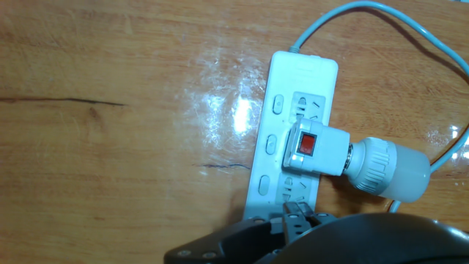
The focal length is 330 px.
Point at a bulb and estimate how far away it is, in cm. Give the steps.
Location: (386, 171)
Edge pixels: (347, 159), (428, 179)
Span in the image = √((428 − 347)² + (179 − 159)²) = 83 px
True span ≈ 6.8 cm
Distance = focal length × true span ÷ span in the image = 330 × 6.8 ÷ 83 = 27.0 cm
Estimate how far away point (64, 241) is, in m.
0.37
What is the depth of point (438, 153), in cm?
37.0
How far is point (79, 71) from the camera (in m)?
0.38
